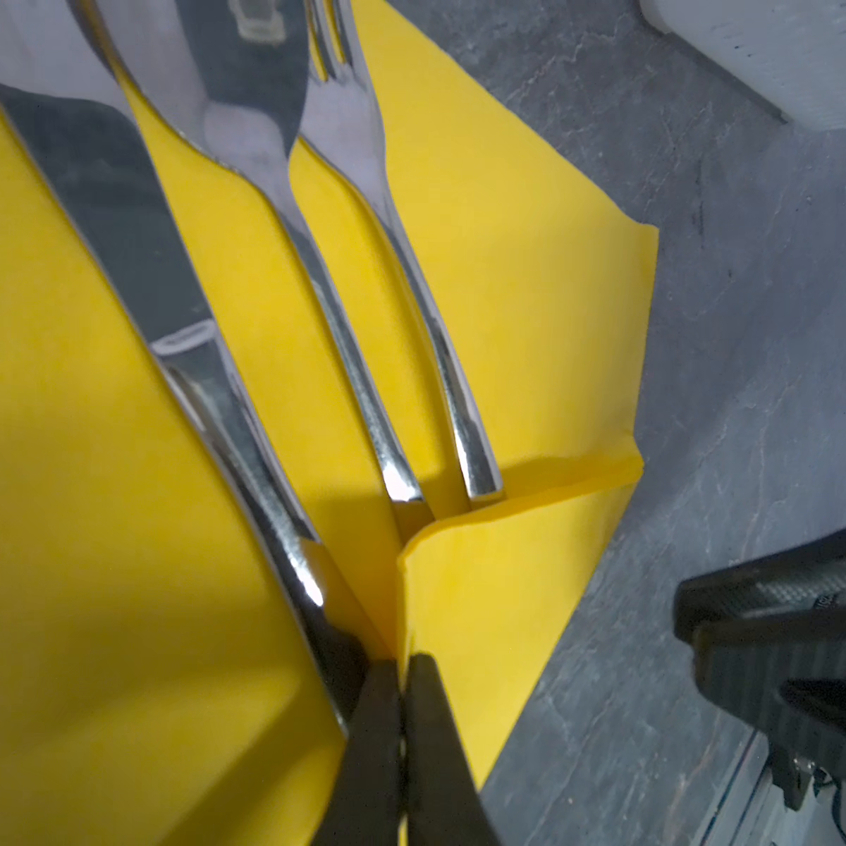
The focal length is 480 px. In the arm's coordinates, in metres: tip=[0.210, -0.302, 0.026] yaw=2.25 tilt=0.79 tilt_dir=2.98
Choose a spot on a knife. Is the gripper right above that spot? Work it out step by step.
Knife: pixel (33, 48)
Going straight down, the gripper lands at: (357, 668)
Offset right in the picture ≈ -0.057 m
Offset up in the picture ≈ 0.099 m
Picture right, in the arm's axes = (cos(yaw), sin(yaw)) = (cos(2.25), sin(2.25)) = (-0.628, 0.778)
Picture up, in the arm's axes = (-sin(yaw), cos(yaw)) = (-0.778, -0.628)
Move = offset right × picture right + offset up × picture up = -0.057 × (-0.628, 0.778) + 0.099 × (-0.778, -0.628) = (-0.041, -0.107) m
Target = tip + move = (0.210, -0.302) + (-0.041, -0.107) = (0.169, -0.409) m
Distance to move = √((-0.041)² + (-0.107)²) = 0.115 m
Lined up (within 0.02 m)? 0.115 ≥ 0.02, so no
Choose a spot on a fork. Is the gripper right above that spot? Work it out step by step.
Fork: pixel (343, 121)
Going straight down, the gripper lands at: (357, 668)
Offset right in the picture ≈ -0.007 m
Offset up in the picture ≈ 0.106 m
Picture right, in the arm's axes = (cos(yaw), sin(yaw)) = (cos(2.25), sin(2.25)) = (-0.628, 0.778)
Picture up, in the arm's axes = (-sin(yaw), cos(yaw)) = (-0.778, -0.628)
Move = offset right × picture right + offset up × picture up = -0.007 × (-0.628, 0.778) + 0.106 × (-0.778, -0.628) = (-0.078, -0.072) m
Target = tip + move = (0.210, -0.302) + (-0.078, -0.072) = (0.132, -0.374) m
Distance to move = √((-0.078)² + (-0.072)²) = 0.106 m
Lined up (within 0.02 m)? 0.106 ≥ 0.02, so no
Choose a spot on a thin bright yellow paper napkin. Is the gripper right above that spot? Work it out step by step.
Thin bright yellow paper napkin: pixel (5, 650)
Going straight down, the gripper lands at: (357, 668)
Offset right in the picture ≈ -0.060 m
Offset up in the picture ≈ 0.019 m
Picture right, in the arm's axes = (cos(yaw), sin(yaw)) = (cos(2.25), sin(2.25)) = (-0.628, 0.778)
Picture up, in the arm's axes = (-sin(yaw), cos(yaw)) = (-0.778, -0.628)
Move = offset right × picture right + offset up × picture up = -0.060 × (-0.628, 0.778) + 0.019 × (-0.778, -0.628) = (0.023, -0.059) m
Target = tip + move = (0.210, -0.302) + (0.023, -0.059) = (0.233, -0.361) m
Distance to move = √(0.023² + (-0.059)²) = 0.063 m
Lined up (within 0.02 m)? 0.063 ≥ 0.02, so no
